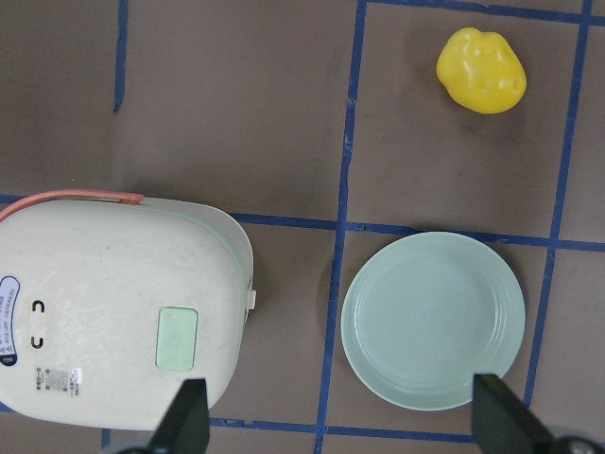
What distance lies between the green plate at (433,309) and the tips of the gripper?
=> 0.36 m
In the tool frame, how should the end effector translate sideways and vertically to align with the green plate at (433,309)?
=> right 0.13 m, down 0.06 m
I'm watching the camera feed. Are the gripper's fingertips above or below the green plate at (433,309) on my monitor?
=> below
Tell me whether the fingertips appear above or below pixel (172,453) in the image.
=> above
